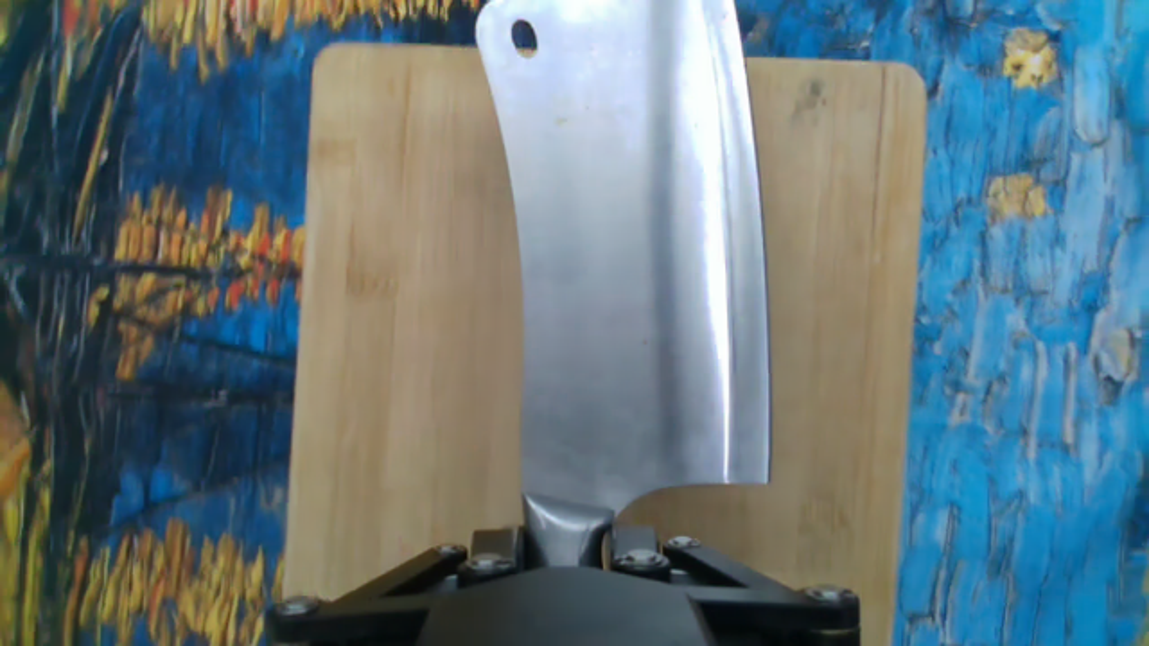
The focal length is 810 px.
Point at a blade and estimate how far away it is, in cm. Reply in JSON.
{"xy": [623, 99], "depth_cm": 18.0}
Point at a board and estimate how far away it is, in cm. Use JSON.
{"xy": [408, 383], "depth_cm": 31.3}
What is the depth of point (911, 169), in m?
0.305
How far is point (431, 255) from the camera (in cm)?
31.3
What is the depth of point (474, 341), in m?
0.312
